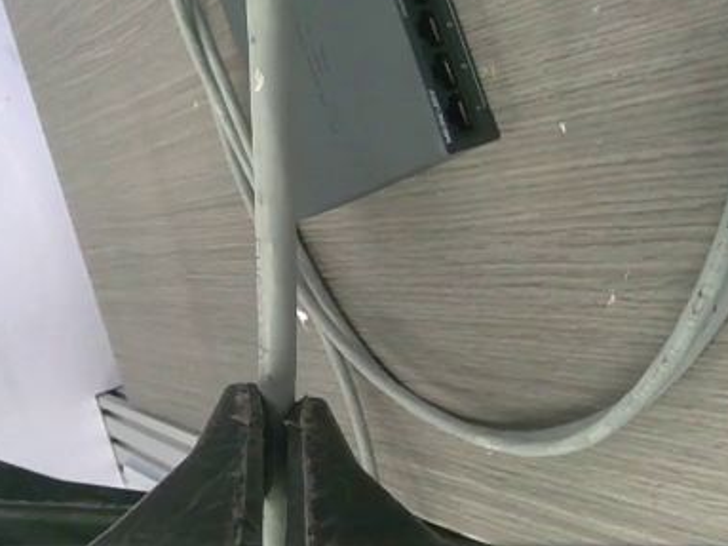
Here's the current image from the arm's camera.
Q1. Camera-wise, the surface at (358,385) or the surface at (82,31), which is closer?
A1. The surface at (358,385)

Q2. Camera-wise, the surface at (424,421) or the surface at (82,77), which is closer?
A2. The surface at (424,421)

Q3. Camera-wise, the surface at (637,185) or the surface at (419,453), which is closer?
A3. The surface at (637,185)

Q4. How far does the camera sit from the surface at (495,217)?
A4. About 11.6 in

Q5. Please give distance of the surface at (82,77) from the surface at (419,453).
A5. About 13.9 in

